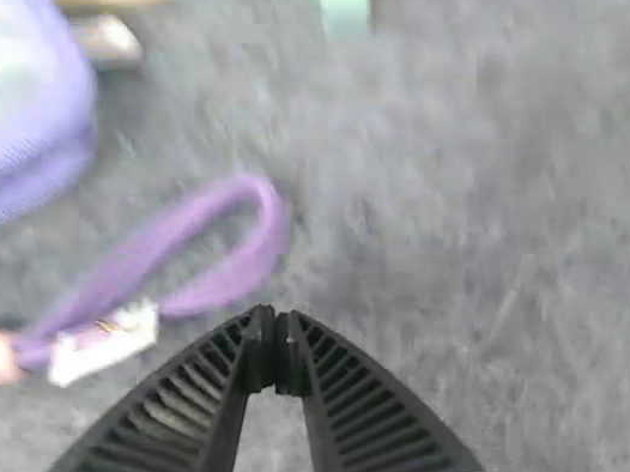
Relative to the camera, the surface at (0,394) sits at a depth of 171 mm.
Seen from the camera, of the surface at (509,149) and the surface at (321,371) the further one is the surface at (509,149).
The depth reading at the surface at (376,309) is 169 mm.
